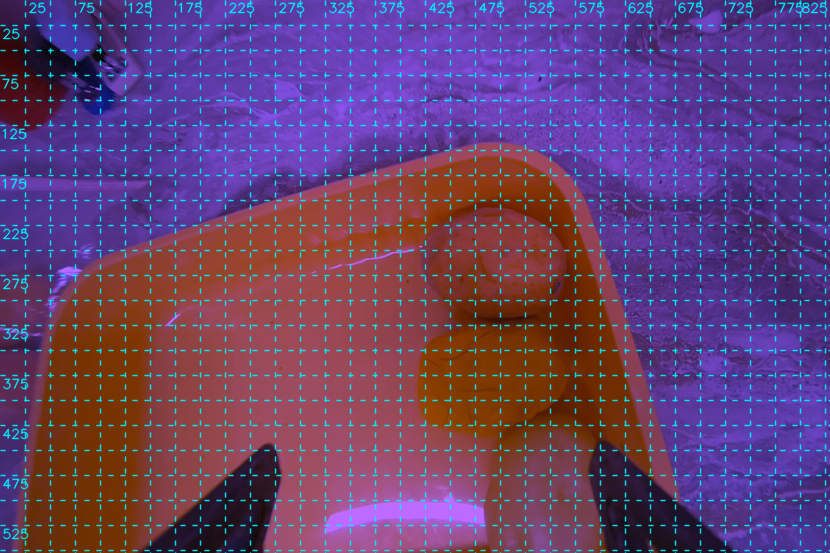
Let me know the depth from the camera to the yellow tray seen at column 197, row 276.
0.253m
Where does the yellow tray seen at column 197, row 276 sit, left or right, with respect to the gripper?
left
